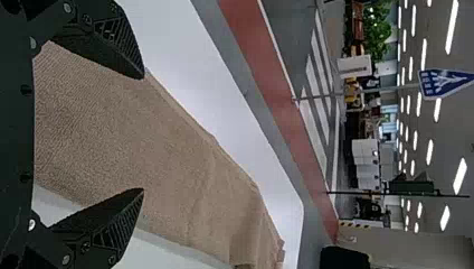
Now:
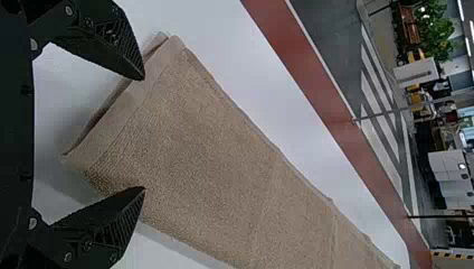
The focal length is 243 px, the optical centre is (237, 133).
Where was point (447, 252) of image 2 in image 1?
[350, 222]
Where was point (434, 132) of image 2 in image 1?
[360, 123]
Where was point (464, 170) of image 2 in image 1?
[376, 157]
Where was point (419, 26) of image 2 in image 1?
[365, 24]
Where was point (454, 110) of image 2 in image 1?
[379, 106]
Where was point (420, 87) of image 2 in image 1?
[356, 81]
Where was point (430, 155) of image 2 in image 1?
[353, 141]
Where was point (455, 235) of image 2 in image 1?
[360, 210]
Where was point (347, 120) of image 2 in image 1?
[287, 98]
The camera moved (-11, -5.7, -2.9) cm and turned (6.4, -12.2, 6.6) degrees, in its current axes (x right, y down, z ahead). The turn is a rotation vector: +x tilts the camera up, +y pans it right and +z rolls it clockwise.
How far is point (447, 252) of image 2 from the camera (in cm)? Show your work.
Match in image 1: (350, 222)
Lens distortion: small
Without the rotation = (350, 222) rotated by (-6.4, 12.2, -6.6) degrees = (443, 250)
Shift in x = 443 - 447 = -4 px, too small to triangulate
Depth ~ 529.9 cm
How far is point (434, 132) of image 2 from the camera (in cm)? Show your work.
Match in image 1: (360, 123)
Lens distortion: small
Without the rotation = (360, 123) rotated by (-6.4, 12.2, -6.6) degrees = (433, 131)
Shift in x = 433 - 434 = -1 px, too small to triangulate
Depth ~ 747.1 cm
